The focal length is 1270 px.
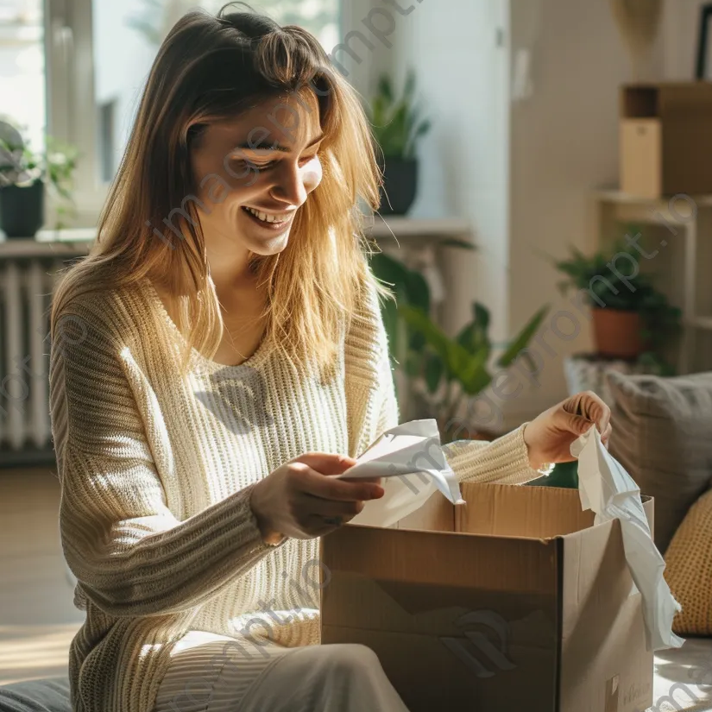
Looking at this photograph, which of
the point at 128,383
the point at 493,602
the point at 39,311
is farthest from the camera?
the point at 39,311

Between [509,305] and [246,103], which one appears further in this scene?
[509,305]

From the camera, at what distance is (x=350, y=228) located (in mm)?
1586

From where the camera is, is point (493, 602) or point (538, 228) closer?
point (493, 602)

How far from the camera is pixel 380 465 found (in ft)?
3.61

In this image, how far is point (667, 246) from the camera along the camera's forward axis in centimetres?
422

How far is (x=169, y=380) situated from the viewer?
1.38 metres

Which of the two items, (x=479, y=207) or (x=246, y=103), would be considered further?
(x=479, y=207)

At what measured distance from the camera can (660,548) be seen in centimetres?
191

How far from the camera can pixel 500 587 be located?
111 centimetres

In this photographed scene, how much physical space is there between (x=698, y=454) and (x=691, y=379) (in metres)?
0.14

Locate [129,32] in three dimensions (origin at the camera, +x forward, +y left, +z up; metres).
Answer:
(4.23, 0.76, 1.09)

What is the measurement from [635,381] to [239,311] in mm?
722

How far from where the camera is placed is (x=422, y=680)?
1154 millimetres

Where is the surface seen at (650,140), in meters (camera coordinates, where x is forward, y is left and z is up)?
(3.71, -0.86, 0.63)

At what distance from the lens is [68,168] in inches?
157

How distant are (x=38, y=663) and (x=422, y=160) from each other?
103 inches

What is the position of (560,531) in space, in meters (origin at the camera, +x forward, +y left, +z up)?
(1.41, -0.23, -0.19)

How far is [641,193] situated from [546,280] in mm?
529

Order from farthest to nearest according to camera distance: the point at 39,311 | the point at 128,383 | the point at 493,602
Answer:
the point at 39,311 → the point at 128,383 → the point at 493,602

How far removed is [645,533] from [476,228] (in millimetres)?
3202

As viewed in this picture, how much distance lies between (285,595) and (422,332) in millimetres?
2258

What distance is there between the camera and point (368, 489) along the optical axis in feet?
3.60
